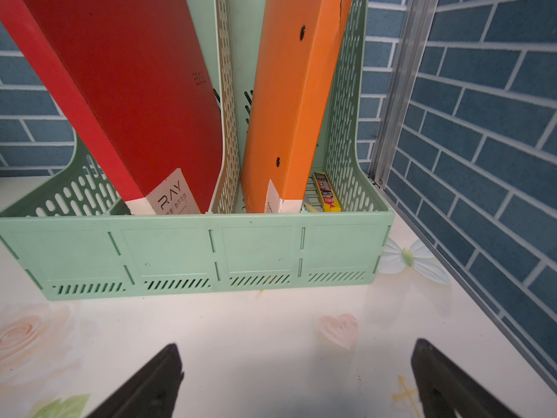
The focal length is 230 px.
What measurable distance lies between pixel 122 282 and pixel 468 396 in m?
0.263

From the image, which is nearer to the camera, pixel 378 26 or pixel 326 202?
pixel 326 202

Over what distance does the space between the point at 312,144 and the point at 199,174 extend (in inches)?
6.08

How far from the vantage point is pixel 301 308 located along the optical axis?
0.231 meters

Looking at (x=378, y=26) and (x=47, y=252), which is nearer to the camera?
(x=47, y=252)

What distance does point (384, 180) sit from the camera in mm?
506

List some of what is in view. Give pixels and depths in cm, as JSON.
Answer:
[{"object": "green file organiser", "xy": [188, 253], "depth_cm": 21.4}]

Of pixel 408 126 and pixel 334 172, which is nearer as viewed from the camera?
pixel 334 172

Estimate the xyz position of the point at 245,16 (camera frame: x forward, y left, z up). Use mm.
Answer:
(335, 45, 249)

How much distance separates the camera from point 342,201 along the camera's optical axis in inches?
13.45

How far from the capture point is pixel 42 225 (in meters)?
0.193

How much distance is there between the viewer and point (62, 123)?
1.372 feet

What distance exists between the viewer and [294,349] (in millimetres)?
200

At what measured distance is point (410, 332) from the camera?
21.3cm

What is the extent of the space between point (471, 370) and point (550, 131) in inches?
8.98

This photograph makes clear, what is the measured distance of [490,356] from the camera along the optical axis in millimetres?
196

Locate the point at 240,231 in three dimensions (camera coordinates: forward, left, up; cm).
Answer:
(20.7, 3.3, -1.9)

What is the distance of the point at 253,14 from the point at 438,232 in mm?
412
